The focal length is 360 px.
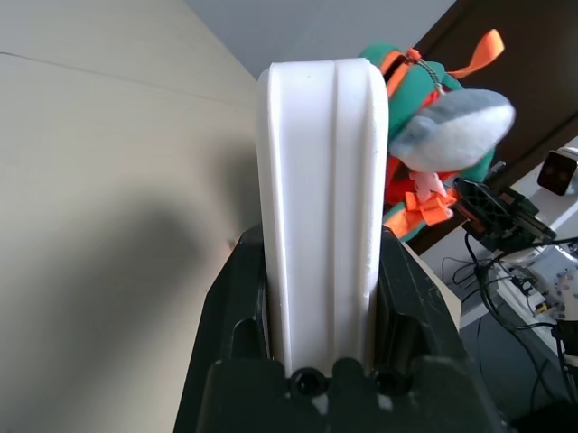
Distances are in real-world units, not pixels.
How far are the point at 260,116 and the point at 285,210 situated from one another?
0.02 meters

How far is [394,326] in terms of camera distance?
0.256 feet

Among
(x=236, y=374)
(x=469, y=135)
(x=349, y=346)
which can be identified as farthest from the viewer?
(x=469, y=135)

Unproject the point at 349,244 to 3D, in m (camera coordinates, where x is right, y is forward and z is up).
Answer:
(0.014, 0.082, -0.006)

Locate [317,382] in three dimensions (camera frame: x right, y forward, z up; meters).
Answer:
(0.005, 0.063, -0.029)

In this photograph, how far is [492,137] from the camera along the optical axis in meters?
0.30

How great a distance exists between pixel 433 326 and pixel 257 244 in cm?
5.0

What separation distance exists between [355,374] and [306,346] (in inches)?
1.23

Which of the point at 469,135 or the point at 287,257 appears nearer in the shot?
the point at 287,257

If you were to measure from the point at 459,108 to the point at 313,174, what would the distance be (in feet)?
0.88

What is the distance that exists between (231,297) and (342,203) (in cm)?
3.3

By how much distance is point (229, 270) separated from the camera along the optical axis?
0.297 feet

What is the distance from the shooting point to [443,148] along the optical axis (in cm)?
29.8

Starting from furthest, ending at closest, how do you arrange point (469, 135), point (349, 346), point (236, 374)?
point (469, 135) → point (349, 346) → point (236, 374)

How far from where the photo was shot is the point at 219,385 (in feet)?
0.20

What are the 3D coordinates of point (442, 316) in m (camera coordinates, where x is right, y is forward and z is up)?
(0.032, 0.076, -0.021)

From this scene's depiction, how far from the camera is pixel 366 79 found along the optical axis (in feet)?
0.25

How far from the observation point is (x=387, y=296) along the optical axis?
0.08 metres

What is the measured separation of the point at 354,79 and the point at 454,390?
6.2cm

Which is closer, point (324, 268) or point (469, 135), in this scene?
point (324, 268)

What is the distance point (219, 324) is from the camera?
0.07 m

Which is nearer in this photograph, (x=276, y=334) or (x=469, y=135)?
(x=276, y=334)

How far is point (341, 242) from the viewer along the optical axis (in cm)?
8.2
